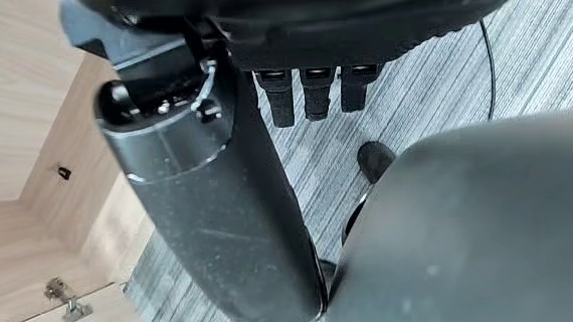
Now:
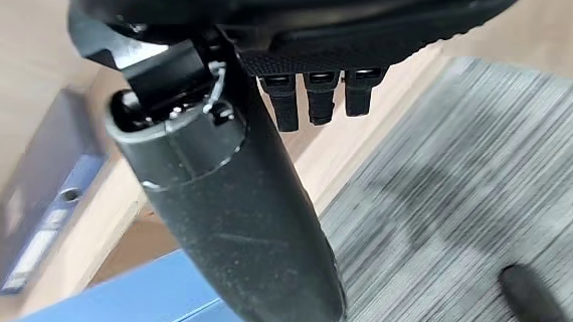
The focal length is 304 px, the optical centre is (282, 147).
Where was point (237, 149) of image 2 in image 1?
moved
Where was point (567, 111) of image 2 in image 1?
out of view
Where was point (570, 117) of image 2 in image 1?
hidden
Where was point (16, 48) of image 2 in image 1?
out of view
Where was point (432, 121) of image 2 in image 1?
hidden
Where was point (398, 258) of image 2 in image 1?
hidden
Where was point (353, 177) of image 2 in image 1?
hidden
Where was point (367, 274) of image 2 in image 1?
hidden
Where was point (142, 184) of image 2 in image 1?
on the gripper
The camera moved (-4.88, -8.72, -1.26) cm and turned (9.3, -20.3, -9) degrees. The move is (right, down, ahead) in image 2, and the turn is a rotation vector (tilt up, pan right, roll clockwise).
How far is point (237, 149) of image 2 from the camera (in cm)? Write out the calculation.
In image 1: it moved, so can't triangulate
Depth ~ 6.5 cm
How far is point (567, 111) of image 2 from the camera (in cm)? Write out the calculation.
In image 1: out of view, so can't triangulate
Depth ~ 51.8 cm
